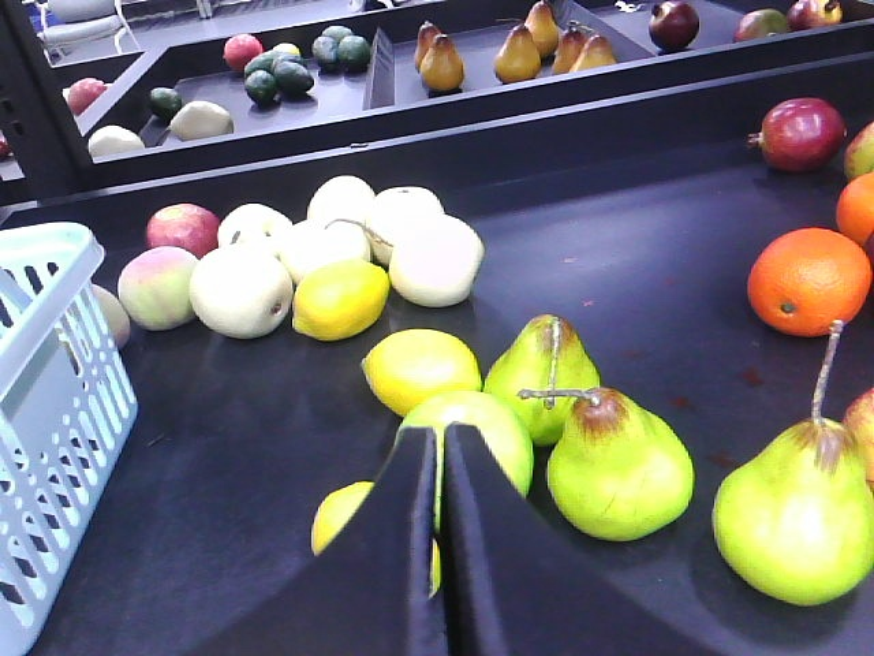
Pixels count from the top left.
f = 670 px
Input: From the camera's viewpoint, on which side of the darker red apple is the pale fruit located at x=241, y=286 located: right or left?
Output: left
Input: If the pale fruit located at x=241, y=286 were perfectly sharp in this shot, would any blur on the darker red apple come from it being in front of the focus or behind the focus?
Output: behind the focus
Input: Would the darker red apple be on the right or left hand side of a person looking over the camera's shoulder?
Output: right
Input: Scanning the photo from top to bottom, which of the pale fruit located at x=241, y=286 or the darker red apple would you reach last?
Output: the pale fruit
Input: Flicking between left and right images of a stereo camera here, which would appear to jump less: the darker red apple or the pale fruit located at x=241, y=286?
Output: the darker red apple
